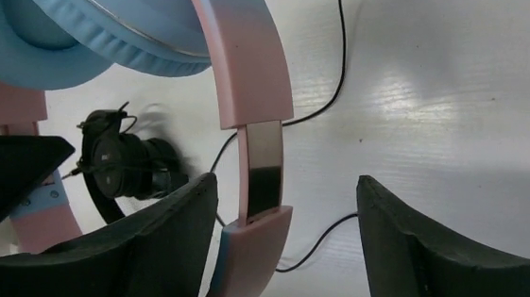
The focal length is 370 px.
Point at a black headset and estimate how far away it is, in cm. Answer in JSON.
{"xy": [120, 164], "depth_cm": 36.1}
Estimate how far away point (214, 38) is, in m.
0.099
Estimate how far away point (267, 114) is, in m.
0.108
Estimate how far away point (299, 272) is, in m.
0.335
